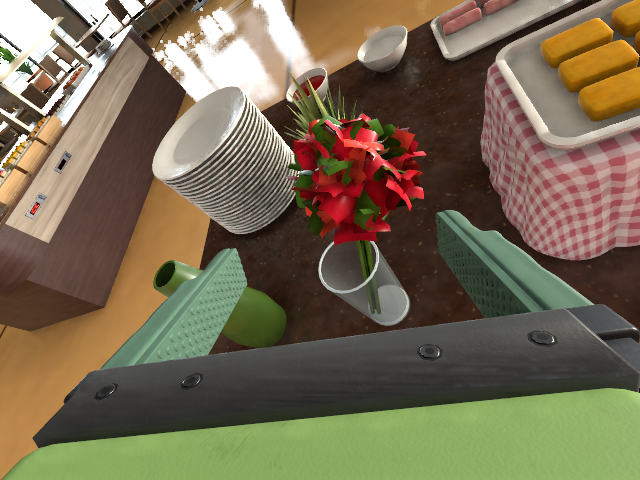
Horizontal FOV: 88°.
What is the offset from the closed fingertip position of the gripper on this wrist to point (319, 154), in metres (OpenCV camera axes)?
(-0.009, -0.079, 0.098)

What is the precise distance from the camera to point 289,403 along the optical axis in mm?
60

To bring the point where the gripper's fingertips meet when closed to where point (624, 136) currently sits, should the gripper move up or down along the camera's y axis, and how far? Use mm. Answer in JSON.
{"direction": "up", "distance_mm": 97}

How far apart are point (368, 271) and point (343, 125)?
0.632 ft

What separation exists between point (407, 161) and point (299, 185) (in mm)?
99

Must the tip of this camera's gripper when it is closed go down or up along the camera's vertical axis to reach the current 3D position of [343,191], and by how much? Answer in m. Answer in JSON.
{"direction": "up", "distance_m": 0.045}

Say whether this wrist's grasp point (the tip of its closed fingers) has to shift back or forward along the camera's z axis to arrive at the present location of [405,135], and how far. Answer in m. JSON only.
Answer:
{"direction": "forward", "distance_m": 0.085}

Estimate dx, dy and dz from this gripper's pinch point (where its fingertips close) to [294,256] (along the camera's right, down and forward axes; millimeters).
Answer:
(-57, 25, 439)

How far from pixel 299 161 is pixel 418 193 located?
111 millimetres

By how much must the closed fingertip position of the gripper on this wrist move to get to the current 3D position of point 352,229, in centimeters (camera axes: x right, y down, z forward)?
(2.0, -1.5, 10.8)

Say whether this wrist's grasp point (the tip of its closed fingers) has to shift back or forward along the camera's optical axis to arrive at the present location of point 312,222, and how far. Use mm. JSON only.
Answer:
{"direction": "forward", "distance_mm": 107}

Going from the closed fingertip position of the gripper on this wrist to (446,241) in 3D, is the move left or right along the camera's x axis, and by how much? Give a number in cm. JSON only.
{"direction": "right", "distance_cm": 5.2}

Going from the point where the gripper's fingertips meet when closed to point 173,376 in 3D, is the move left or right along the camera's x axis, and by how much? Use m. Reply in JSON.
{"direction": "left", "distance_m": 0.042}

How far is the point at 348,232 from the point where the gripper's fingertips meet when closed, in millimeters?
109

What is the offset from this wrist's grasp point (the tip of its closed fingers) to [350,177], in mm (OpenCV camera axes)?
(15, -56, 79)

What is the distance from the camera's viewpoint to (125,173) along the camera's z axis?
303.3cm

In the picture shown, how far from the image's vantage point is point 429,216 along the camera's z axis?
523 mm

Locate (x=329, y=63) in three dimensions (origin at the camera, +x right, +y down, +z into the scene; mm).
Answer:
(78, -1447, 2704)

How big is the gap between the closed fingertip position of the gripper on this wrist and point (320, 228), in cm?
11.1

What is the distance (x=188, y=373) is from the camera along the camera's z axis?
74 mm
